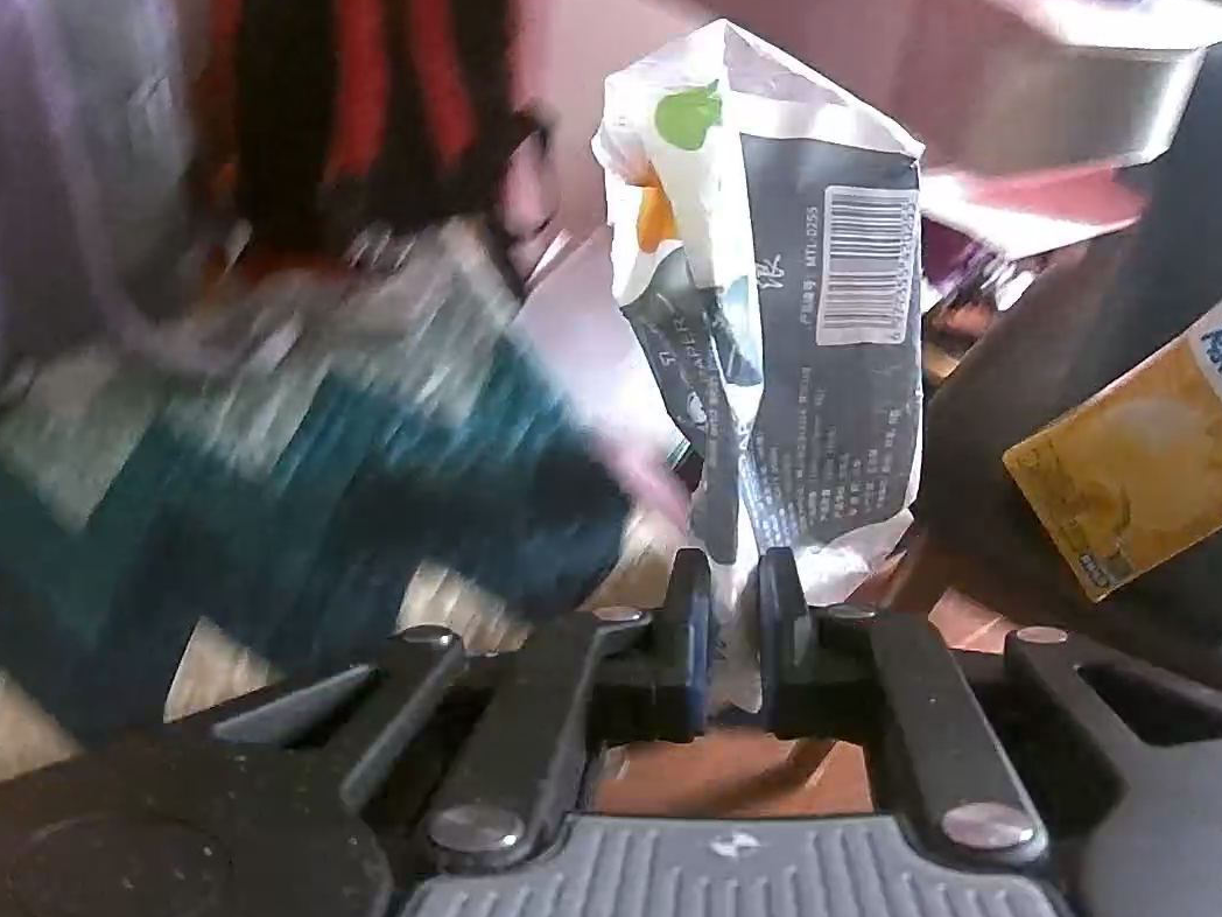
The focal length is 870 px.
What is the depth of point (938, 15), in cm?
39.0
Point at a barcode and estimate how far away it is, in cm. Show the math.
Location: (868, 261)
Edge pixels: (863, 341), (874, 189)
Apparent span = sqrt((874 - 863)^2 + (341 - 189)^2) = 152 px
Physical span ≈ 2.9 cm
Distance from the camera = focal length * physical span / apparent span = 870 * 2.9 / 152 = 16.6 cm
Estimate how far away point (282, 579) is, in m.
0.468
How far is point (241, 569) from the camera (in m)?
0.465
